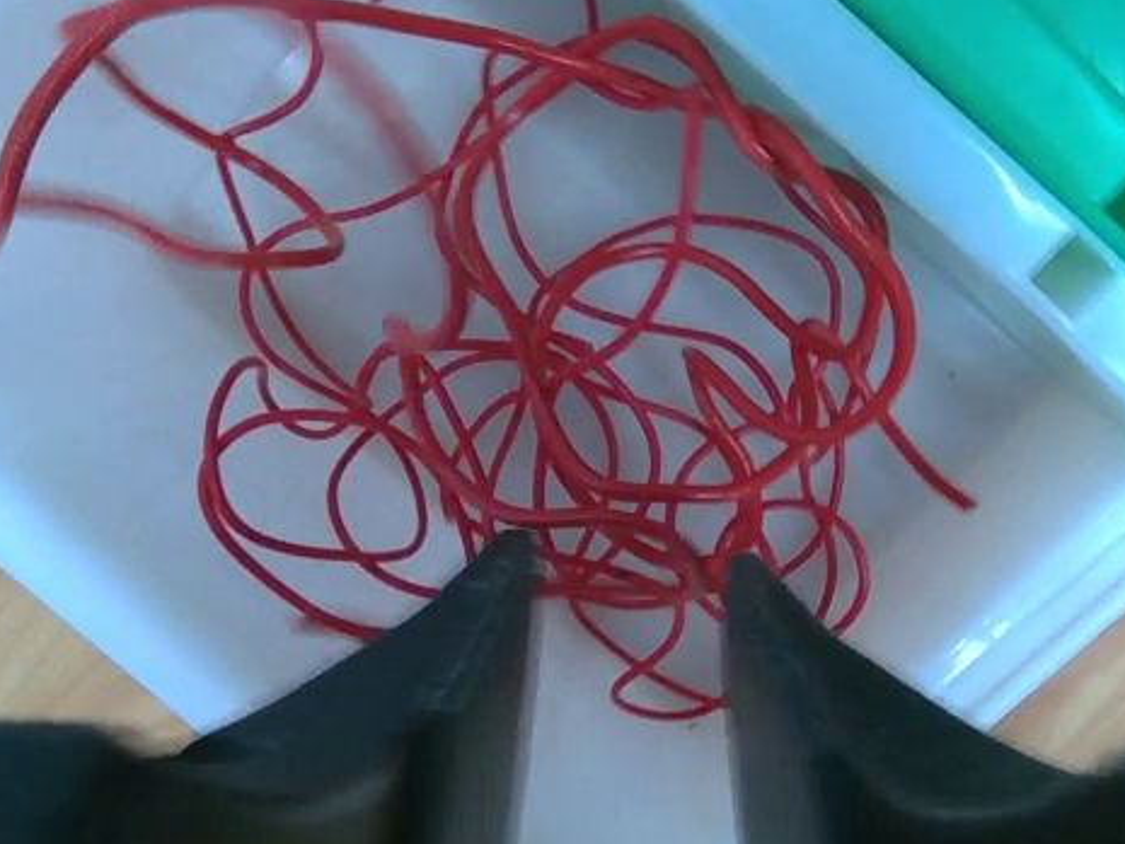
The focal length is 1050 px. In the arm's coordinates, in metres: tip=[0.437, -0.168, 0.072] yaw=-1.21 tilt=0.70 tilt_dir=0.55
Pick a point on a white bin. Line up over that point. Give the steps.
White bin: pixel (13, 378)
Spot straight below the gripper: (671, 491)
Offset right in the picture ≈ -0.085 m
Offset up in the picture ≈ 0.026 m
Picture right, in the arm's axes = (cos(yaw), sin(yaw)) = (cos(-1.21), sin(-1.21)) = (0.353, -0.936)
Picture up, in the arm's axes = (-sin(yaw), cos(yaw)) = (0.936, 0.353)
Move = offset right · picture right + offset up · picture up = -0.085 · (0.353, -0.936) + 0.026 · (0.936, 0.353) = (-0.006, 0.089) m
Target = tip + move = (0.437, -0.168) + (-0.006, 0.089) = (0.431, -0.079) m
Distance to move = √((-0.006)² + 0.089²) = 0.089 m
Lined up before moving (within 0.02 m)? 0.089 ≥ 0.02, so no
